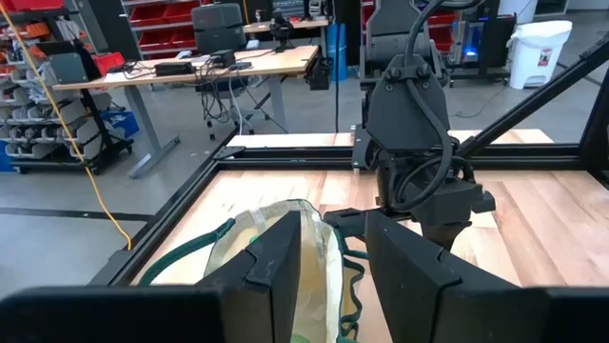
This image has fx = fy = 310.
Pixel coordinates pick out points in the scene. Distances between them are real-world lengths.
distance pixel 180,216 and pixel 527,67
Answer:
The Euclidean distance from pixel 180,216 to pixel 527,67 measures 150.8 in.
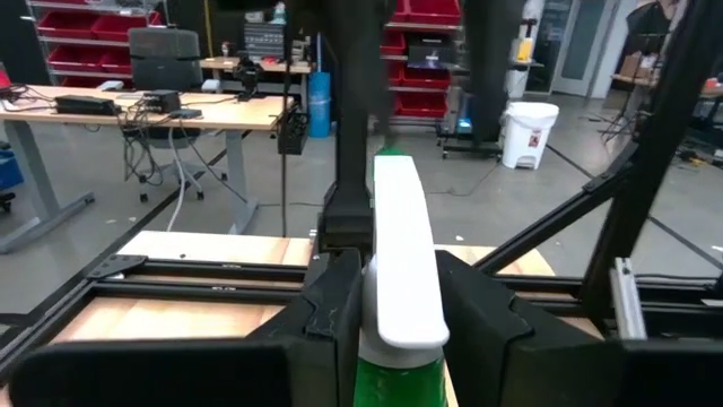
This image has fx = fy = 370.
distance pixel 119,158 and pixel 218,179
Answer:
The Euclidean distance from pixel 119,158 to pixel 218,179 measures 45.4 in.
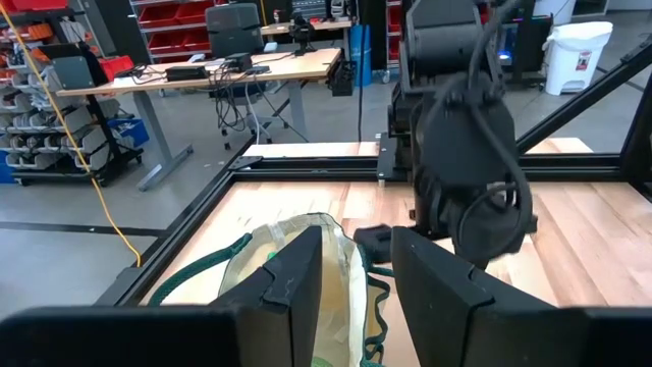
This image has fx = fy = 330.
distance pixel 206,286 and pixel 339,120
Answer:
The Euclidean distance from pixel 206,286 to pixel 339,120 measures 114.7 in.
